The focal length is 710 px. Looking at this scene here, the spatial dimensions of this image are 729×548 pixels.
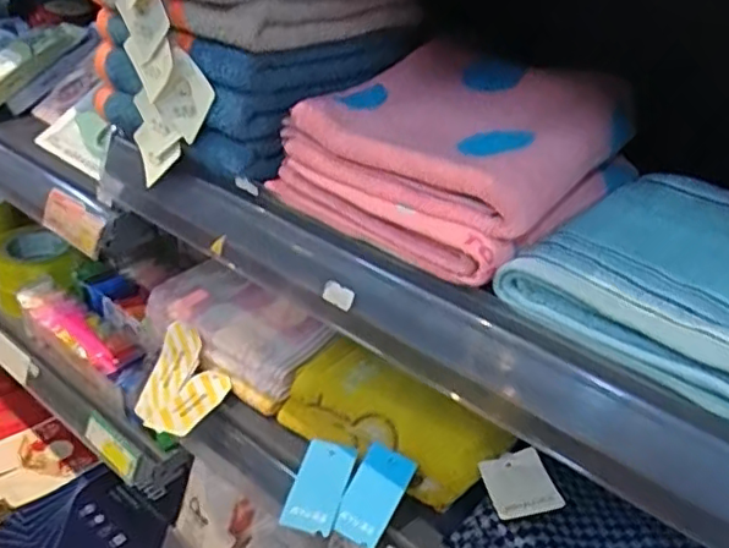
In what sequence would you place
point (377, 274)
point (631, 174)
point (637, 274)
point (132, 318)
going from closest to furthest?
point (637, 274) < point (377, 274) < point (631, 174) < point (132, 318)

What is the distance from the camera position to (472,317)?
1.264 feet

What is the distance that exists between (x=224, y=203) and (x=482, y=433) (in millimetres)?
260

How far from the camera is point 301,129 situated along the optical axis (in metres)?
0.474

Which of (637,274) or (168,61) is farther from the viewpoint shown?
(168,61)

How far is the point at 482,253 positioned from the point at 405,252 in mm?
52

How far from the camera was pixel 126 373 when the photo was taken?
83.0 cm

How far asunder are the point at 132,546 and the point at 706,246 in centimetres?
93.0

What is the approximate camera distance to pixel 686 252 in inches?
16.09

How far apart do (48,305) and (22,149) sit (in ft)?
0.748

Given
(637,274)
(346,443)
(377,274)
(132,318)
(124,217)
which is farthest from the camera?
(132,318)

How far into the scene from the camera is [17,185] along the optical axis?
97.8 centimetres

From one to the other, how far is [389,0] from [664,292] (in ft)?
1.065

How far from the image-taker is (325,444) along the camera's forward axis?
573mm

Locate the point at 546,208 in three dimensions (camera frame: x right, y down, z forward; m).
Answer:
(0.103, -0.037, 0.402)

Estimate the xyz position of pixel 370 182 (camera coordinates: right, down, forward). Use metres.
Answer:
(0.003, -0.056, 0.434)

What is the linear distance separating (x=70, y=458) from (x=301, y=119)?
44.64 inches

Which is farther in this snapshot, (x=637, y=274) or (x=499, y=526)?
(x=499, y=526)

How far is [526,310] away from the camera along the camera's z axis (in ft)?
1.224

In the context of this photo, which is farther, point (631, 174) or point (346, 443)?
point (346, 443)

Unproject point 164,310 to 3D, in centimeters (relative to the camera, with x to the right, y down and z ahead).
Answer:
(-19.8, 3.6, 70.0)

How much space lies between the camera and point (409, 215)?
16.38 inches

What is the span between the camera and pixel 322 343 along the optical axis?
0.647m
